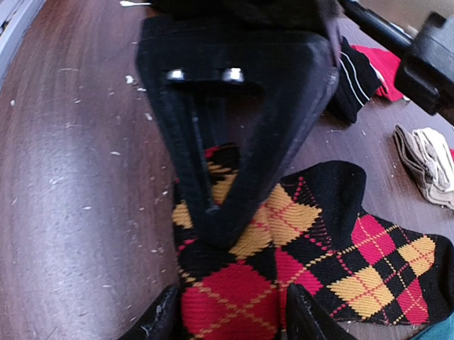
> What depth does the camera see the flat fabric at pixel (234, 297) at?
roughly 8 cm
